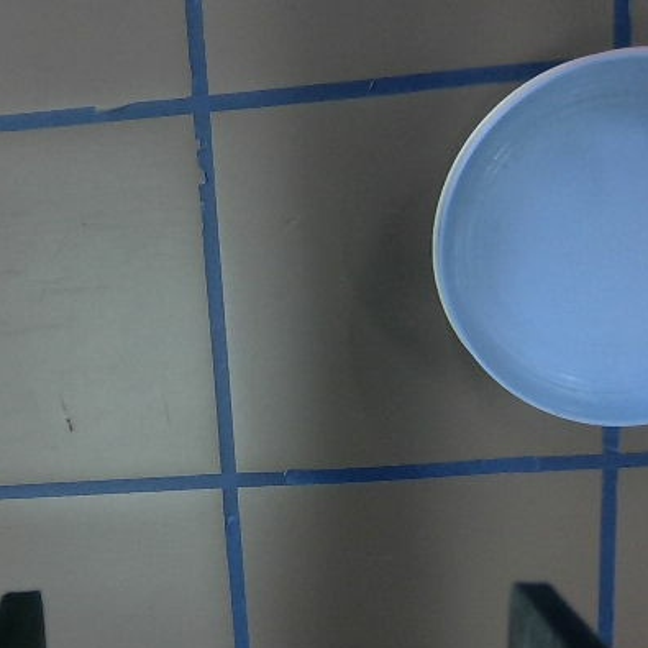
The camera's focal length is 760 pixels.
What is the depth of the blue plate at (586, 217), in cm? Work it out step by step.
Real size ~ 20.6 cm
Opposite edges: (583, 58), (583, 420)
Size in pixels = 420 - 58 = 362 px
Distance from the camera = focal length * real size / size in pixels = 760 * 20.6 / 362 = 43.2 cm
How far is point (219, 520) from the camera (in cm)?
51.0
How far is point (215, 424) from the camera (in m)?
0.497
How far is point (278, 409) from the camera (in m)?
0.492
